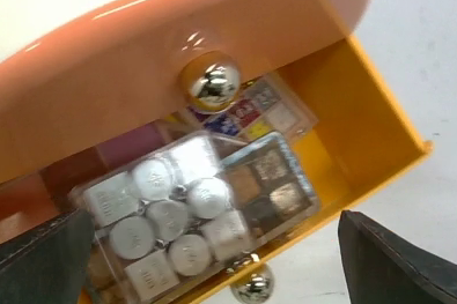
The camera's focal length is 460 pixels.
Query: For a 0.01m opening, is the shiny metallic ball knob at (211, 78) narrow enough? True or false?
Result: False.
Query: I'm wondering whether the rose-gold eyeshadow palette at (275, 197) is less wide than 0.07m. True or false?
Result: True.
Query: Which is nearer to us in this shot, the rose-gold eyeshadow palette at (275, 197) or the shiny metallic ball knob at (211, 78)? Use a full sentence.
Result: Comparing the rose-gold eyeshadow palette at (275, 197) with the shiny metallic ball knob at (211, 78), the nearer to the camera is the shiny metallic ball knob.
